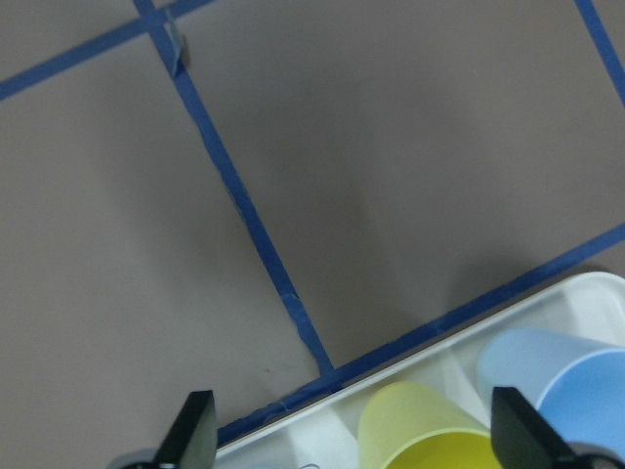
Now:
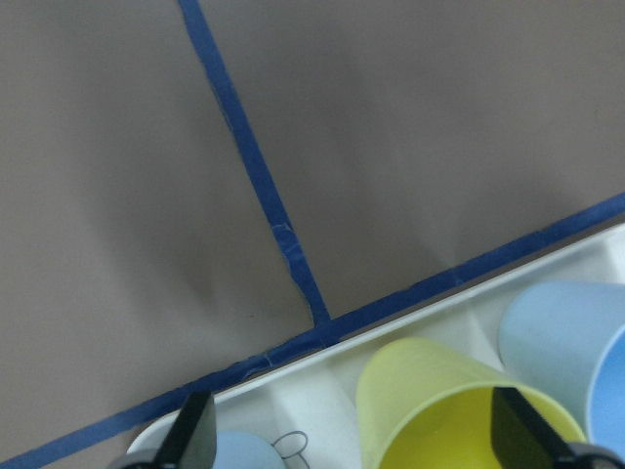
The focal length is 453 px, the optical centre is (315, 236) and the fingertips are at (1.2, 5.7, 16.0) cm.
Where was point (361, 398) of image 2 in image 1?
[362, 435]
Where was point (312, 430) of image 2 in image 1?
[323, 462]
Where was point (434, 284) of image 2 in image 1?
[418, 335]
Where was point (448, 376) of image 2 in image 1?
[432, 418]
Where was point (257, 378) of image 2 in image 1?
[275, 423]
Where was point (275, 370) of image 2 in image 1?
[290, 415]
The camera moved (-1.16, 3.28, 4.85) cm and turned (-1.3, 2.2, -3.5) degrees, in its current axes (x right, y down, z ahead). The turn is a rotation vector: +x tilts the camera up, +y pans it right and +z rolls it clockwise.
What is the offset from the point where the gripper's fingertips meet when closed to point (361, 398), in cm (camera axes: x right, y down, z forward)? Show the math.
Match in image 1: (362, 435)
Lens distortion: small
Without the rotation = (362, 435) rotated by (1.3, -2.2, 3.5) degrees = (332, 424)
Shift in x = 332 - 361 = -29 px
Pixels from centre = 332 - 315 = 17 px
Depth = (focal length * move right - pixels from centre * move ahead) / shift = (453 * (-1.16) - 17 * 4.85) / (-29) = (-525.48 - 82.45) / (-29) = -607.93 / (-29) = 21.0 cm
Right of the camera = (x - centre x) * depth / focal length = (361 - 315) * 21.0 / 453 = 2.1 cm
Down from the camera = (y - centre y) * depth / focal length = (398 - 236) * 21.0 / 453 = 7.5 cm
Offset = (right, down, depth) - fingertips = (2.1, 7.5, 21.0) - (1.2, 5.7, 16.0) = (0.9, 1.8, 5.0) cm
Between the fingers? no
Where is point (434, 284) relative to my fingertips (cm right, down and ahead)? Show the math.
Match in image 1: (418, 335)
Lens distortion: small
Without the rotation = (418, 335) rotated by (1.3, -2.2, 3.5) degrees = (394, 329)
Shift in y = 329 - 284 = 45 px
Pixels from centre = 329 - 236 = 93 px
Depth = (focal length * move down - pixels from centre * move ahead) / shift = (453 * 3.28 - 93 * 4.85) / 45 = (1485.84 - 451.05) / 45 = 1034.79 / 45 = 23.0 cm
Right of the camera = (x - centre x) * depth / focal length = (434 - 315) * 23.0 / 453 = 6.0 cm
Down from the camera = (y - centre y) * depth / focal length = (284 - 236) * 23.0 / 453 = 2.4 cm
Offset = (right, down, depth) - fingertips = (6.0, 2.4, 23.0) - (1.2, 5.7, 16.0) = (4.8, -3.3, 7.0) cm
Between the fingers? no
